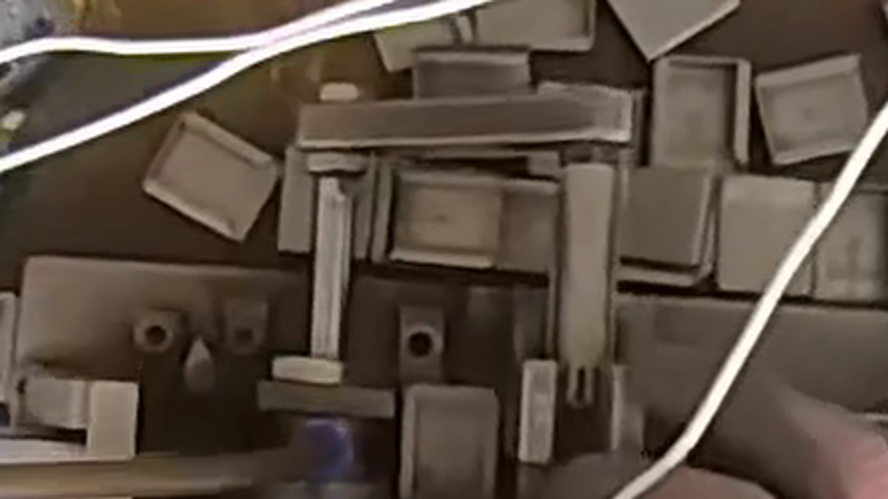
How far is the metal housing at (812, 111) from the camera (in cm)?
42.7
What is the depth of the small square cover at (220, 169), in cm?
43.4
